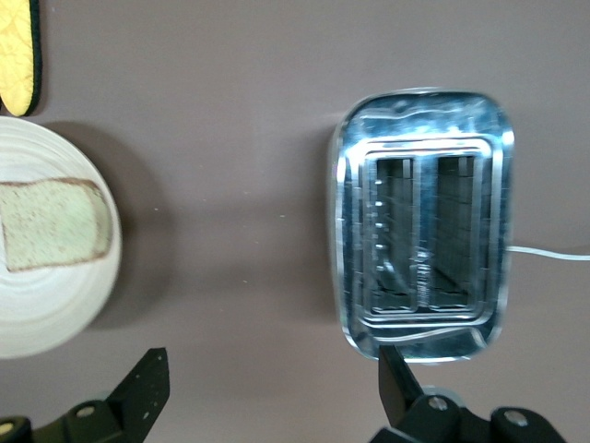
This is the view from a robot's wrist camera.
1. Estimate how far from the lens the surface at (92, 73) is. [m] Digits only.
0.478
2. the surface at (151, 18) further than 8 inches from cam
yes
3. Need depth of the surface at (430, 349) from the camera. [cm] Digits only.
32.6
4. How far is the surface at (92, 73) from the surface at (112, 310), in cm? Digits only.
33.8
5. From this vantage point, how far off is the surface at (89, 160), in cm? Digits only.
49.9
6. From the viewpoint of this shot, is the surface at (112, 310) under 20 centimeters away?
no
